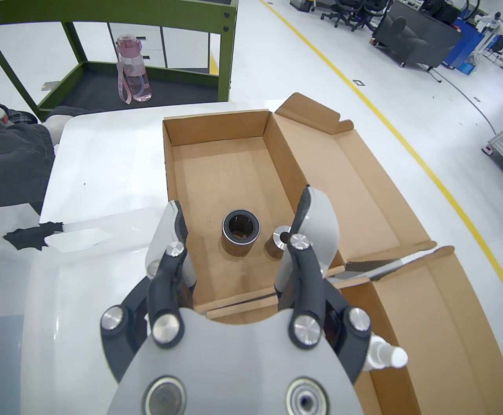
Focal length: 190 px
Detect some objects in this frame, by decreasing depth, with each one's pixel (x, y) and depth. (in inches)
black office chair: [371, 9]; 101.5 in
green metal cart: [89, 85]; 29.1 in
pink water bottle: [132, 75]; 25.8 in
open brown cardboard box: [261, 162]; 15.6 in
small metal cylinder: [240, 228]; 11.2 in
small metal cylinder: [275, 246]; 10.6 in

